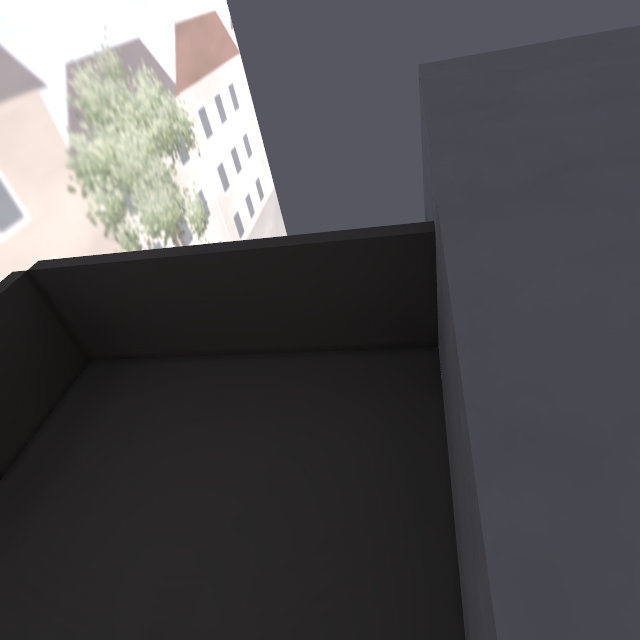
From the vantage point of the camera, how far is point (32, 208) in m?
1.863

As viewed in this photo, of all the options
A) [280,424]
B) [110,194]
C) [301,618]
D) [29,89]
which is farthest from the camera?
[110,194]

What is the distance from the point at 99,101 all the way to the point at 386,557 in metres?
2.496

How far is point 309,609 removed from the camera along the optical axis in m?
0.771

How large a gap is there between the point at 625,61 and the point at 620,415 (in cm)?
137.1

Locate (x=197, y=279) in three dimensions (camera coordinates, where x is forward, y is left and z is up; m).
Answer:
(1.175, 0.323, 0.107)

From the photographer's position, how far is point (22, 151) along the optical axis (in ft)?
6.004

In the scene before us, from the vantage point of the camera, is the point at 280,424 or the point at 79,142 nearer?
the point at 280,424

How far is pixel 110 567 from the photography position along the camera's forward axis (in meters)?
0.896

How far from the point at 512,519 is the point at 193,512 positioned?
2.521ft

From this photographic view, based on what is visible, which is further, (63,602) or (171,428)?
(171,428)

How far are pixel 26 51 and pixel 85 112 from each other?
1.140ft

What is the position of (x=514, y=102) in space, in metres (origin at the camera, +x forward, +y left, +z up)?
(1.207, -0.527, 0.589)

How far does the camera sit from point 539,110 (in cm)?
112.2

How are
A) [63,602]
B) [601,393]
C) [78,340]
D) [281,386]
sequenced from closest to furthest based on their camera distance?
[601,393] < [63,602] < [281,386] < [78,340]

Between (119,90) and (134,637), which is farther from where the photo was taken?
(119,90)

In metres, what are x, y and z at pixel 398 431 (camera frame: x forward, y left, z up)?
(1.020, -0.180, -0.255)

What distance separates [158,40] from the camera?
2.876 metres

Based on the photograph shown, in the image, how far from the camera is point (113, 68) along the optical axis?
2423mm

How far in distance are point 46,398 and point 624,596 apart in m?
1.388

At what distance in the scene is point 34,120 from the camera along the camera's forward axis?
1897mm

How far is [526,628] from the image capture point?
312 millimetres

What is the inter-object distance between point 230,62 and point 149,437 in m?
3.912
